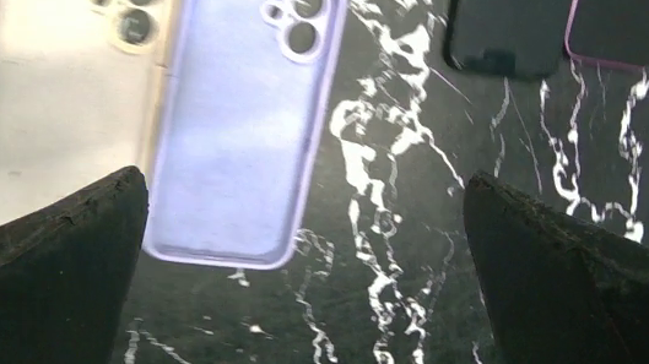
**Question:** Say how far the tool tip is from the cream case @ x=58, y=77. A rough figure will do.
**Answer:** Something like 0.14 metres.

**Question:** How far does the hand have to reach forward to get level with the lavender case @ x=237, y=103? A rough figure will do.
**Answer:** 0.09 metres along the approach axis.

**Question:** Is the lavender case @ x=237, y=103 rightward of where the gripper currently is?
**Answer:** no

